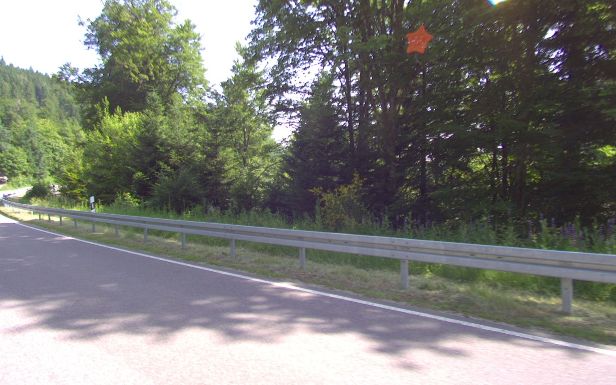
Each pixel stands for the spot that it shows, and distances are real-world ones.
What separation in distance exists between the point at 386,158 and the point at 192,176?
32.5ft

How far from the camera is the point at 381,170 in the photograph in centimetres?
1637

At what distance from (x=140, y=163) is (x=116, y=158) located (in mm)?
2644

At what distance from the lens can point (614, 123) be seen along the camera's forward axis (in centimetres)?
1127

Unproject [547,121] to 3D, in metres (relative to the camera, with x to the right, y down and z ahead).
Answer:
(8.10, -2.36, 13.67)

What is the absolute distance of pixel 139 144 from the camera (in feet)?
89.7

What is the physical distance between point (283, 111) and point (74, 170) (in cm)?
2400

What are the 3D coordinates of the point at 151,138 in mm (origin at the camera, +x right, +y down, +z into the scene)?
(-10103, -3363, 24132)

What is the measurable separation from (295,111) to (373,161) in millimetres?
5507

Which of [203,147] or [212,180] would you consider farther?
[203,147]

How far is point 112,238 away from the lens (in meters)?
12.3

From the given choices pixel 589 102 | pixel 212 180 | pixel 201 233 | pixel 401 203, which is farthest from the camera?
pixel 212 180

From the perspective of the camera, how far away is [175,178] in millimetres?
23205

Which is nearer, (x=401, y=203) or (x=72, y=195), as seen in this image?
(x=401, y=203)

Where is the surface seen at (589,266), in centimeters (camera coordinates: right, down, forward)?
(316, 81, 460)

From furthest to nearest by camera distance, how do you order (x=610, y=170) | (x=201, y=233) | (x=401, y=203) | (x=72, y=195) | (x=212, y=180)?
1. (x=72, y=195)
2. (x=212, y=180)
3. (x=401, y=203)
4. (x=610, y=170)
5. (x=201, y=233)

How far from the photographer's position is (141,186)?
23.6 m

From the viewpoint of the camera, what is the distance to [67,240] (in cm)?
1207

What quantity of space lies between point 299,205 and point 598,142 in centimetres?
1121

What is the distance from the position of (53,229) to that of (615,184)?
1943 cm

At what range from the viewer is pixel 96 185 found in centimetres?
2818

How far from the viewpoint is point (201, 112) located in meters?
42.6

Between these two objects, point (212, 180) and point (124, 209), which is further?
point (212, 180)
